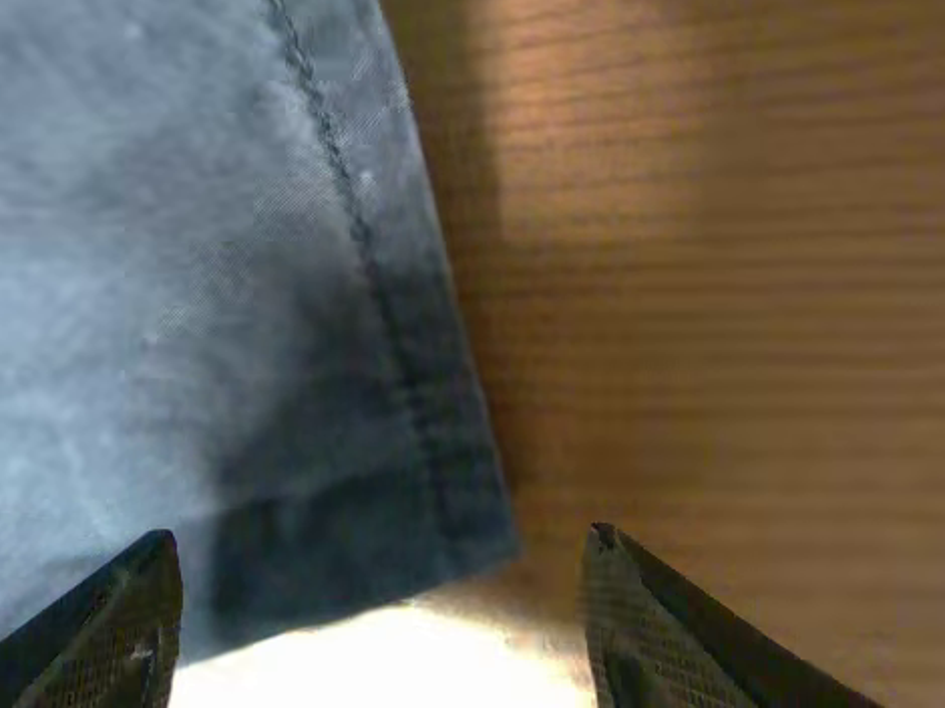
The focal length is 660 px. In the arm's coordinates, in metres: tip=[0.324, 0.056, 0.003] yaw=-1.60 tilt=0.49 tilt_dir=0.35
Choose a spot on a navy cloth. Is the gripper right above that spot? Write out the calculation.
Navy cloth: pixel (103, 332)
Going straight down, the gripper lands at: (391, 555)
Gap right in the picture: about -0.053 m
Gap up in the picture: about 0.036 m
Picture right, in the arm's axes = (cos(yaw), sin(yaw)) = (cos(-1.60), sin(-1.60)) = (-0.029, -1.000)
Picture up, in the arm's axes = (-sin(yaw), cos(yaw)) = (1.000, -0.029)
Move = gap right * picture right + gap up * picture up = -0.053 * (-0.029, -1.000) + 0.036 * (1.000, -0.029) = (0.038, 0.052) m
New position = tip + move = (0.324, 0.056) + (0.038, 0.052) = (0.362, 0.108) m
Length of the move = sqrt(0.038^2 + 0.052^2) = 0.064 m
Lined up (within 0.02 m)? 0.064 >= 0.02, so no
